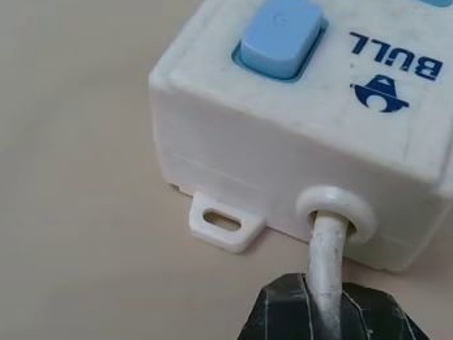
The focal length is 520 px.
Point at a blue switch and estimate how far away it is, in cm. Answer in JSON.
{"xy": [281, 30], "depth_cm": 9.6}
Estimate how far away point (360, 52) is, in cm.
10.0
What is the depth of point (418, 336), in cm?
7.3
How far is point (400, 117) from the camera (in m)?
0.095
